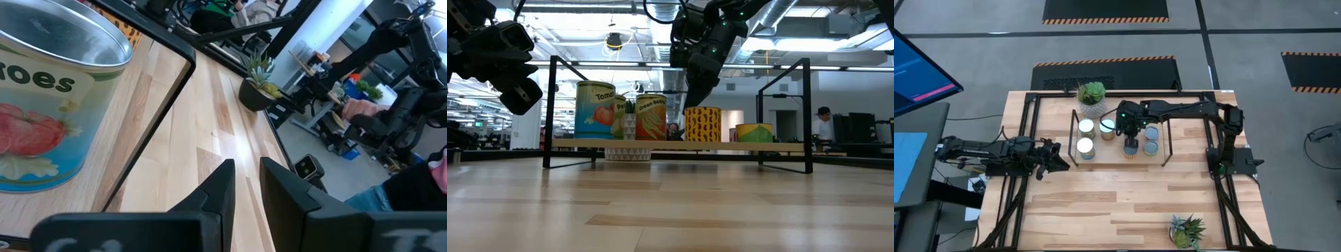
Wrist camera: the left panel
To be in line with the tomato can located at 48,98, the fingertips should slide 9 cm left.
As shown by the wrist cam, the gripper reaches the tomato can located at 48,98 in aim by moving up.
